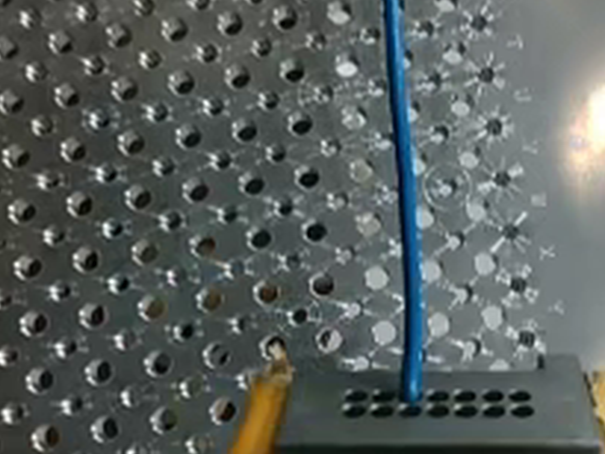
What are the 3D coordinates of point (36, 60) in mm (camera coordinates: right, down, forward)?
(-94, -59, 339)

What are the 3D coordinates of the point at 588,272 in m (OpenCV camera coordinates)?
(0.104, 0.016, 0.314)

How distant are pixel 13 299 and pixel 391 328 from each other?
13.2 cm

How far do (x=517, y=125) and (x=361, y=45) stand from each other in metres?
0.065

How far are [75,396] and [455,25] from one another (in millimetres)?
191

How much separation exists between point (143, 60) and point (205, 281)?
84 mm

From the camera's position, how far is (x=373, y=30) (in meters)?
0.335

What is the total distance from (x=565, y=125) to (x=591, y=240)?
0.044 meters

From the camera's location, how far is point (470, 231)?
31.9 centimetres

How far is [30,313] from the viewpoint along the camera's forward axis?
32.5 centimetres

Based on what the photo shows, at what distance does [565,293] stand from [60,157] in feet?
0.613

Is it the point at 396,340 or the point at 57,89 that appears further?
the point at 57,89

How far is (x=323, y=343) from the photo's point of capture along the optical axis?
1.044ft

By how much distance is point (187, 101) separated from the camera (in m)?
0.333

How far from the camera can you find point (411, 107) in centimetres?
33.1

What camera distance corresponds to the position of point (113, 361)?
0.319 meters

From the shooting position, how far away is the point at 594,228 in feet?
1.037

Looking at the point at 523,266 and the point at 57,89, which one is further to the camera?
the point at 57,89

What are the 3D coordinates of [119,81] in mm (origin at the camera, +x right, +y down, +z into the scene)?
(-65, -52, 337)

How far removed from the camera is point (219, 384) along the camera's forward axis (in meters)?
0.315
